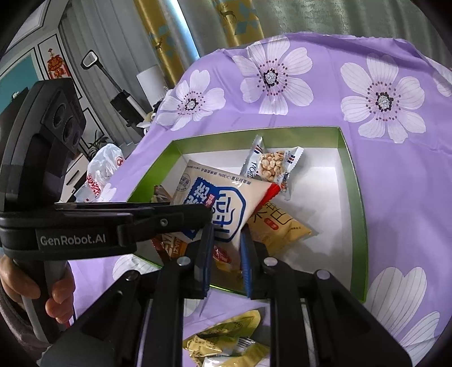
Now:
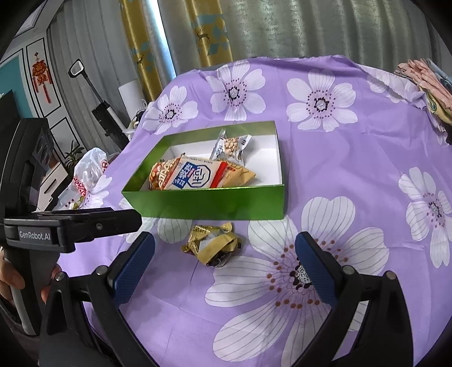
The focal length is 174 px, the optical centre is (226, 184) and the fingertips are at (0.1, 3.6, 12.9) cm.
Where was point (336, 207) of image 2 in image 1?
[408, 287]
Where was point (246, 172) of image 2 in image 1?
[296, 228]
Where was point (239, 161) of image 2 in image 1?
[283, 192]
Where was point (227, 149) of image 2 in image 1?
[265, 171]
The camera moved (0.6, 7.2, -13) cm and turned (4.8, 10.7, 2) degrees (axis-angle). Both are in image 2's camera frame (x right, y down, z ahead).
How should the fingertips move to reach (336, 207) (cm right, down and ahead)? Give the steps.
In image 1: (408, 287)
Lens distortion: too large to triangulate
Depth ≈ 23.1 cm
Right of the camera ≈ 17.1 cm
Down from the camera ≈ 3.6 cm
From the fingertips = (right, down, depth) − fingertips = (17.1, 3.6, 23.1) − (0.1, 3.6, 12.9) = (17.0, 0.0, 10.2) cm
Between the fingers? no
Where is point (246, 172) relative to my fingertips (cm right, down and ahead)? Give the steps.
In image 1: (296, 228)
Lens distortion: small
With the camera's turn undone = (296, 228) rotated by (-4.8, -10.7, -2) degrees = (263, 239)
Disparity in y = 239 − 172 = 67 px
Pixels from centre = 239 − 184 = 55 px
Depth = (focal length × move down − pixels from centre × move ahead) ÷ disparity = (174 × 7.2 − 55 × (-13)) ÷ 67 = (1252.8 − (-715)) ÷ 67 = 1967.8 ÷ 67 = 29.4 cm
Right of the camera = (x − centre x) × depth ÷ focal length = (246 − 226) × 29.4 ÷ 174 = 3.4 cm
Down from the camera = (y − centre y) × depth ÷ focal length = (172 − 184) × 29.4 ÷ 174 = -2.0 cm
From the fingertips = (right, down, depth) − fingertips = (3.4, -2.0, 29.4) − (0.1, 3.6, 12.9) = (3.3, -5.6, 16.5) cm
Between the fingers? no
